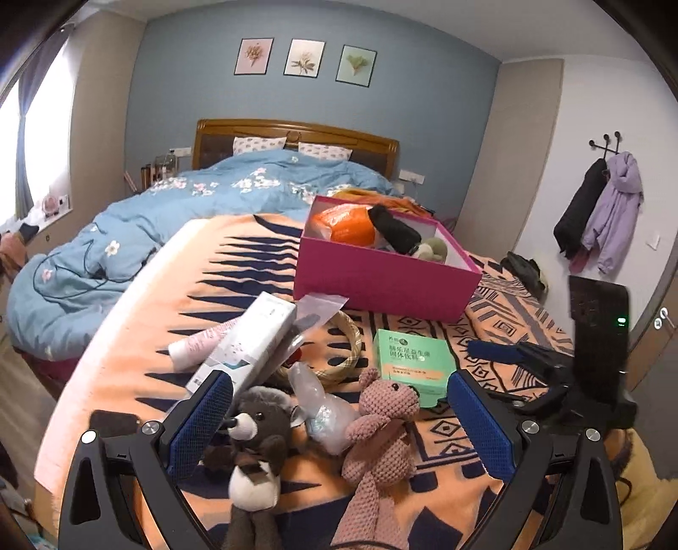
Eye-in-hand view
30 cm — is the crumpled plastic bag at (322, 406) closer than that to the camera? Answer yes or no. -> Yes.
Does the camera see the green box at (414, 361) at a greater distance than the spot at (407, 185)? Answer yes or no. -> No.
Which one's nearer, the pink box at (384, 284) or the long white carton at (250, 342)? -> long white carton
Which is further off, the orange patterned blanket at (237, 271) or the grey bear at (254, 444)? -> orange patterned blanket
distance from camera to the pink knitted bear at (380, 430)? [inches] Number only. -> 7.8
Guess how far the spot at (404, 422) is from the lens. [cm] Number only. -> 21.2
